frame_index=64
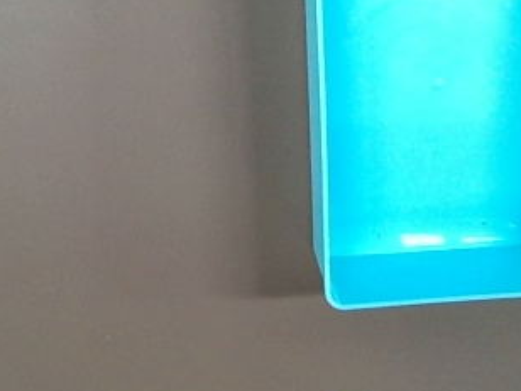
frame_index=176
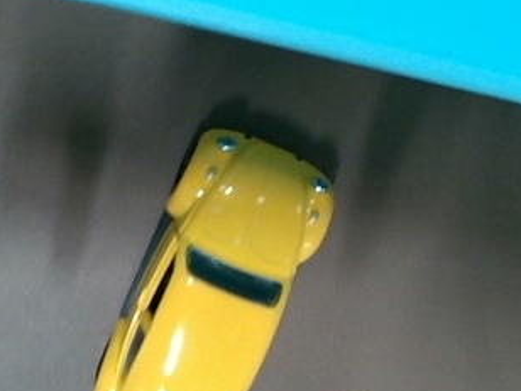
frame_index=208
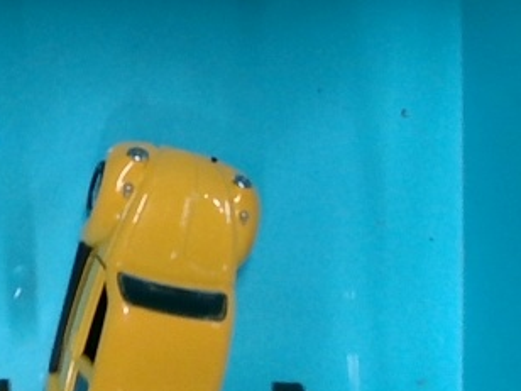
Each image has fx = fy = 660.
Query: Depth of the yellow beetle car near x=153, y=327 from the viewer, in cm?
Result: 16.5 centimetres from the camera.
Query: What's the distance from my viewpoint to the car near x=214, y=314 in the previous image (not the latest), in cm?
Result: About 18.9 centimetres.
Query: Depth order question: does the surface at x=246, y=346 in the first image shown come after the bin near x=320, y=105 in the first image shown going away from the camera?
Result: Yes
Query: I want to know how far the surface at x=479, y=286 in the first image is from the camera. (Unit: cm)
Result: I'd say 54.6 centimetres.
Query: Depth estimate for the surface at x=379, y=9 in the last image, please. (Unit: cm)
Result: That's 22.8 centimetres.
